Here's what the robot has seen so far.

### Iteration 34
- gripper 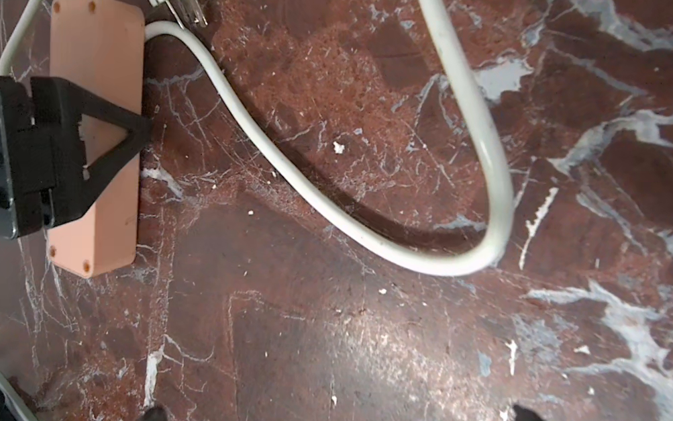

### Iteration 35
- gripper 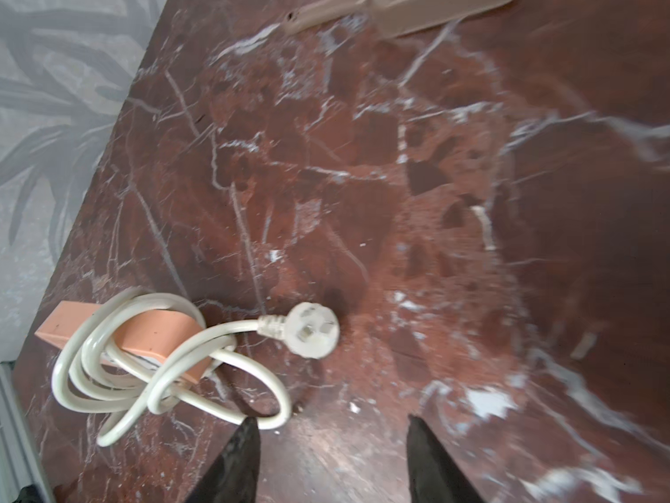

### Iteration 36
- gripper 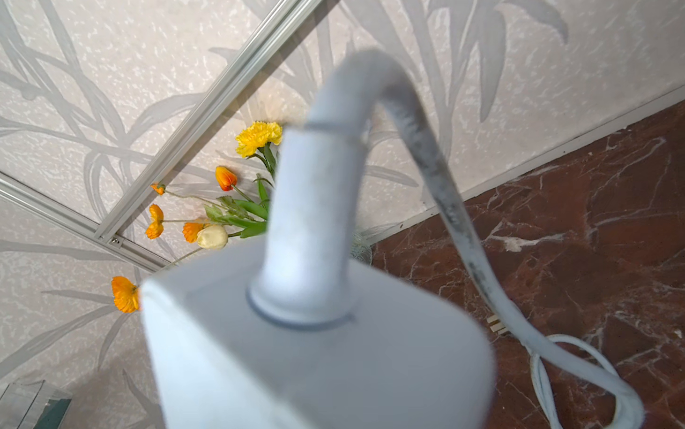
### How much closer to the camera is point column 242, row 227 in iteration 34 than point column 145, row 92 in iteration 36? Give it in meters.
0.192

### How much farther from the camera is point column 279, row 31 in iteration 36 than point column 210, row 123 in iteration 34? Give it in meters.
0.111

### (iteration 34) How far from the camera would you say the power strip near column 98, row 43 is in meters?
0.248

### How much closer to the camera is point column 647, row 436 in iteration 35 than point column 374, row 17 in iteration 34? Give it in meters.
0.070

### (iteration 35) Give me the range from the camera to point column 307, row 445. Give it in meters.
0.201

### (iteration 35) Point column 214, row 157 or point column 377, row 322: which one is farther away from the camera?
point column 214, row 157

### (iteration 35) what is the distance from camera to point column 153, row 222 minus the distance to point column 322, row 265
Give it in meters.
0.113

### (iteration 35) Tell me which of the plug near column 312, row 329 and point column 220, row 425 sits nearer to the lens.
plug near column 312, row 329

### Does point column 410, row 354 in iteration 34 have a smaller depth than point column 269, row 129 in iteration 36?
Yes.

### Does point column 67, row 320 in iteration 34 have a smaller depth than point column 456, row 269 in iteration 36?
Yes.

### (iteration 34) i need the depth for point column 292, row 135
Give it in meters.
0.230

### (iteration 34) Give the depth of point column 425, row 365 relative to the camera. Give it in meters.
0.202

